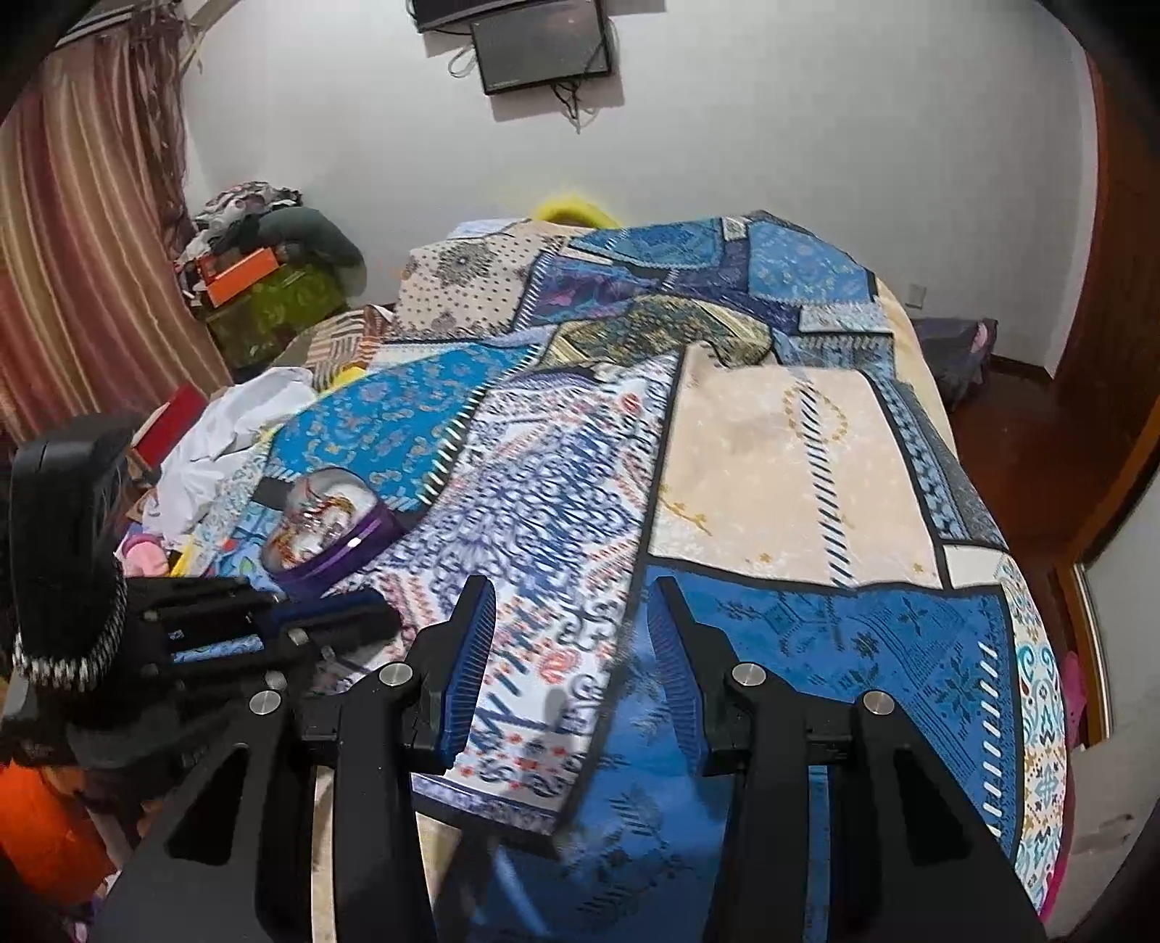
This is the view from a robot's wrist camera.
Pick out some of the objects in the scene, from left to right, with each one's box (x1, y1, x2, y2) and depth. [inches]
1. white cloth: [142, 367, 317, 548], 27.4 in
2. blue patchwork bedspread: [202, 213, 1066, 942], 10.7 in
3. orange box: [207, 248, 279, 307], 45.3 in
4. white cloth: [445, 218, 526, 240], 28.1 in

